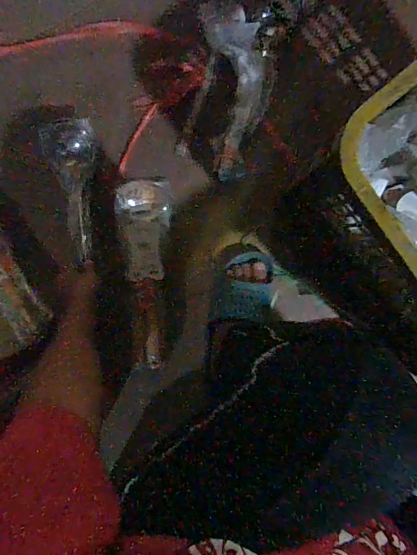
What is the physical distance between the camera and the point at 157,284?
67.0 cm

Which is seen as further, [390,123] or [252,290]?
[252,290]

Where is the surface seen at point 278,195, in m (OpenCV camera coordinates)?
(0.126, -0.156, 0.685)

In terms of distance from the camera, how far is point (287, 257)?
0.683 meters

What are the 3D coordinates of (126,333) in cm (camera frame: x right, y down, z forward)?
(-16.4, 10.9, 65.4)

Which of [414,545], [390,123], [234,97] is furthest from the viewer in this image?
[234,97]

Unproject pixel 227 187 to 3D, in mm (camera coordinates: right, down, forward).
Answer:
(32, -177, 694)

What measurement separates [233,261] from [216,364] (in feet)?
0.666

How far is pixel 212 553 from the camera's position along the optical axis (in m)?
0.246

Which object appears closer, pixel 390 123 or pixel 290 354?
pixel 390 123

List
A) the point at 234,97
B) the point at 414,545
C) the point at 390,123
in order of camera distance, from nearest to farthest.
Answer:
the point at 414,545
the point at 390,123
the point at 234,97

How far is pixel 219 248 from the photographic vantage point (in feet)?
2.286

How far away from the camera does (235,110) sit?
658 millimetres

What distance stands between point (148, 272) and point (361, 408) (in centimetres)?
43.5

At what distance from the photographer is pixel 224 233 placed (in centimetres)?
69.9

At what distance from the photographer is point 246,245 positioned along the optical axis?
69.6 cm

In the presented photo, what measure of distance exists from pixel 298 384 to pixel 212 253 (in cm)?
29.4

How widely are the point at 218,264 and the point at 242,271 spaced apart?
0.050m

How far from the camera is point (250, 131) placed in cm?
66.7

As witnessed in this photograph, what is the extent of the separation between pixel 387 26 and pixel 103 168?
0.558 meters

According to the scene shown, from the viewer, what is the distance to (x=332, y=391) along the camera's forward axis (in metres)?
0.618

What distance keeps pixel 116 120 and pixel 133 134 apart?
0.041m

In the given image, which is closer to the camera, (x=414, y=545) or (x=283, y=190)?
(x=414, y=545)
